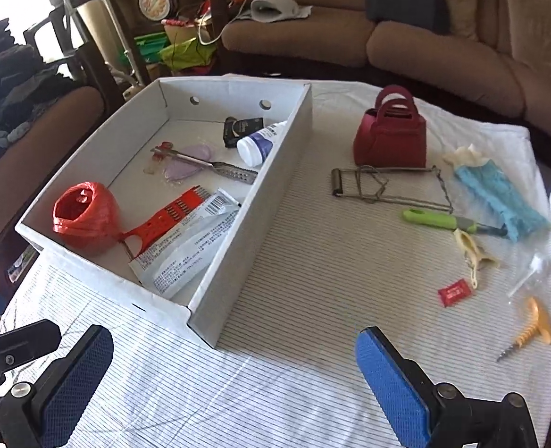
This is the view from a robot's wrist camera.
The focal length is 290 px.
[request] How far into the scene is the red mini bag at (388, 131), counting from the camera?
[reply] About 39.7 cm.
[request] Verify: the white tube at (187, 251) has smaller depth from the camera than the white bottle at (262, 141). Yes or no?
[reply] Yes.
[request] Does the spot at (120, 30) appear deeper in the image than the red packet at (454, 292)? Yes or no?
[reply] Yes.
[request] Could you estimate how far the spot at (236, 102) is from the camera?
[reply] About 50.5 cm.
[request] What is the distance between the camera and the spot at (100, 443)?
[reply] About 22.2 cm.
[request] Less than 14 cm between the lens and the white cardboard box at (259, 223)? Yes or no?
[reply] No.
